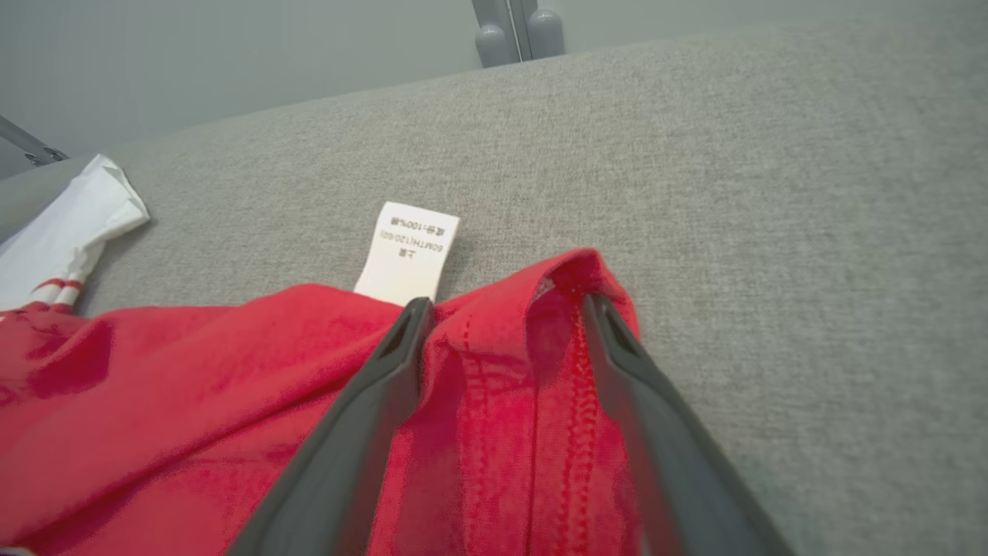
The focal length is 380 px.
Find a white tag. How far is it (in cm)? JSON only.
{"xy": [417, 230], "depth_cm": 12.5}
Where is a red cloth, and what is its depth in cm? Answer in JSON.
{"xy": [166, 402], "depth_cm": 11.2}
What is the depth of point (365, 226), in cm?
14.7
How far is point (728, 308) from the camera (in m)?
0.10
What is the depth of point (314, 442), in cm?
6.4
